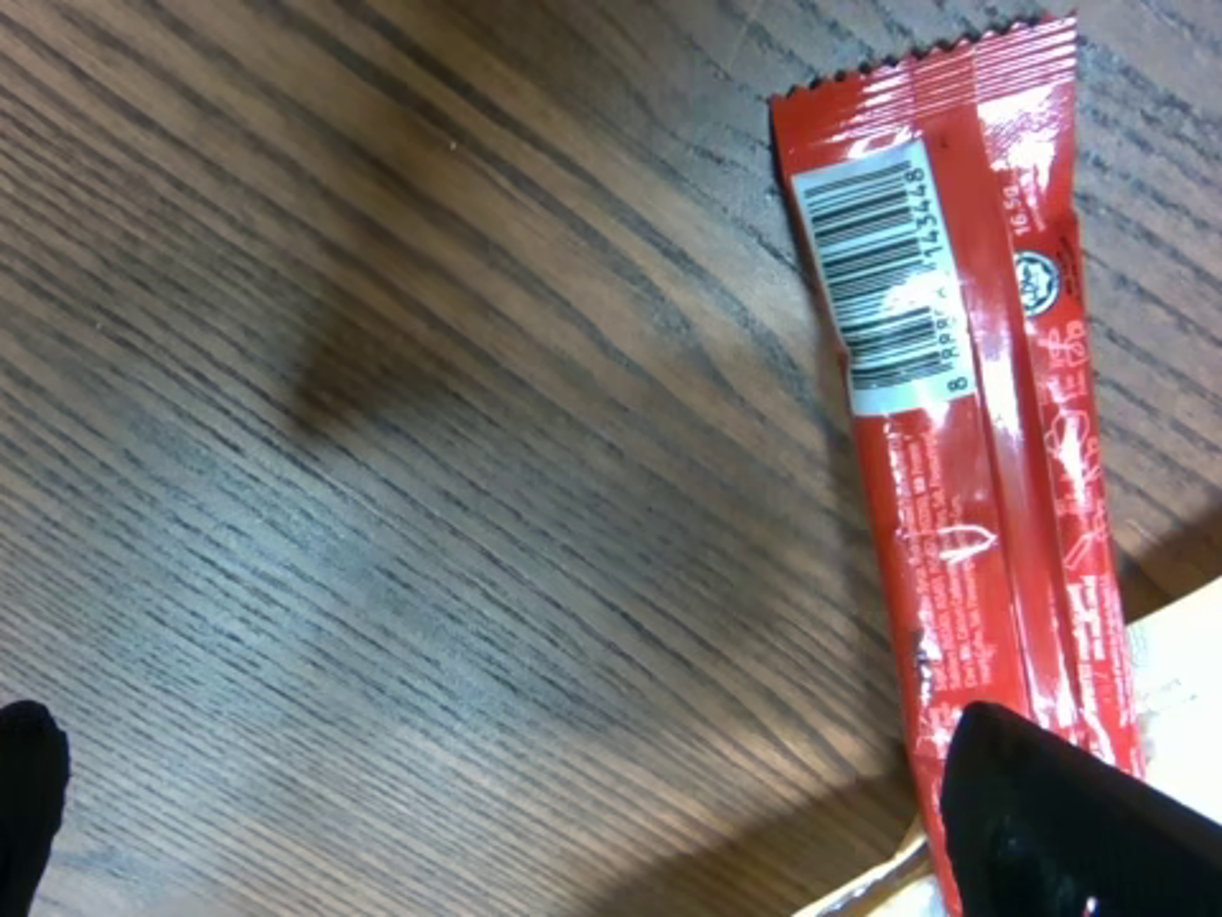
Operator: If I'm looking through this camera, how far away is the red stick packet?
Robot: roughly 10.0 centimetres
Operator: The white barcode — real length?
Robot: roughly 3.2 centimetres
